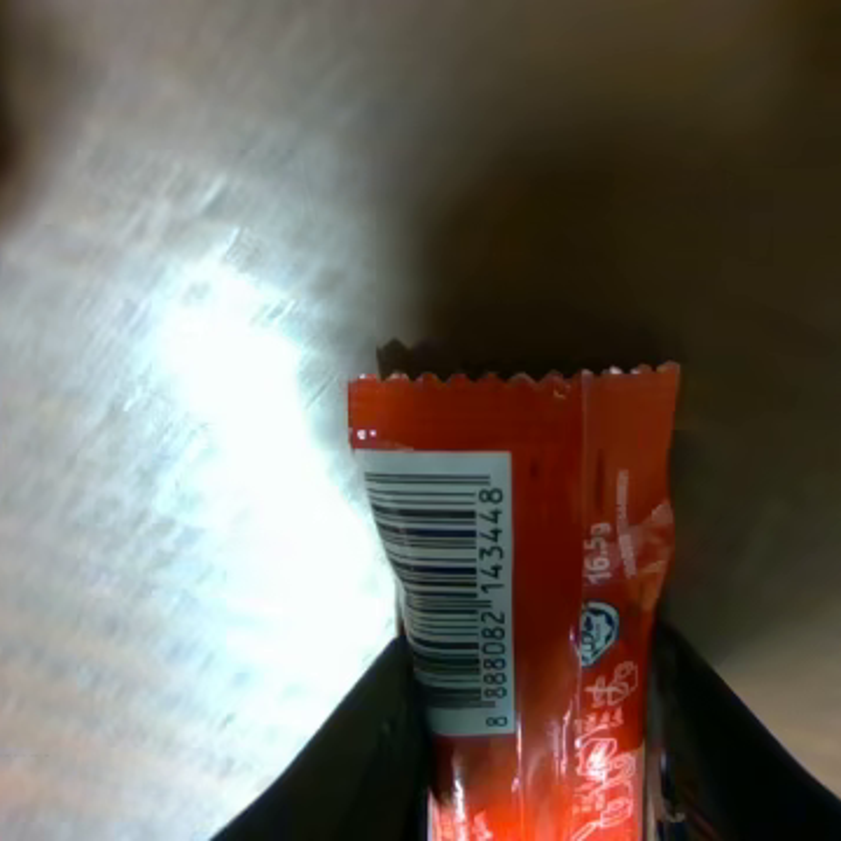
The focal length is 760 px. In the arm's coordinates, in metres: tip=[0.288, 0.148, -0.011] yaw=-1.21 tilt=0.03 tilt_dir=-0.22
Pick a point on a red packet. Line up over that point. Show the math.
Red packet: pixel (512, 466)
Spot straight below the gripper: (517, 695)
Error right in the picture ≈ 0.000 m
Error up in the picture ≈ 0.036 m
Picture right, in the arm's axes = (cos(yaw), sin(yaw)) = (cos(-1.21), sin(-1.21)) = (0.353, -0.936)
Picture up, in the arm's axes = (-sin(yaw), cos(yaw)) = (0.936, 0.353)
Move = error right × picture right + error up × picture up = 0.000 × (0.353, -0.936) + 0.036 × (0.936, 0.353) = (0.034, 0.013) m
New position = tip + move = (0.288, 0.148) + (0.034, 0.013) = (0.322, 0.161) m
Distance to move = √(0.034² + 0.013²) = 0.036 m
Lined up before the move (within 0.02 m)? 0.036 ≥ 0.02, so no
